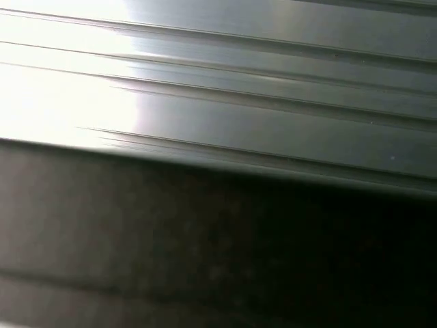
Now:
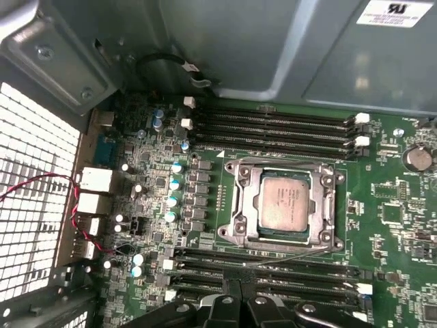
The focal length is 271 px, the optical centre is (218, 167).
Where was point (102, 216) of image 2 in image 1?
out of view
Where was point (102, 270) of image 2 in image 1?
out of view
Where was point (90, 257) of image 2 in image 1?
out of view
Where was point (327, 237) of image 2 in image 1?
out of view
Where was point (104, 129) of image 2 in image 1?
out of view
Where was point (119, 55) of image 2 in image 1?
out of view
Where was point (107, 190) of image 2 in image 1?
out of view
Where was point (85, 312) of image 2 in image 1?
out of view
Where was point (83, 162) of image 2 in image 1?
out of view
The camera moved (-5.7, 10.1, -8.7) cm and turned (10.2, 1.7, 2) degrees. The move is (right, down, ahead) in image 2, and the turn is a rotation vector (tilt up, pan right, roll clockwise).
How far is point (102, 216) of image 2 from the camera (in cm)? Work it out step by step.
Same point in image 1: out of view, so can't triangulate
Depth ≈ 21.9 cm
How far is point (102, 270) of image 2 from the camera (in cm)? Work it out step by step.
Same point in image 1: out of view, so can't triangulate
Depth ≈ 21.9 cm
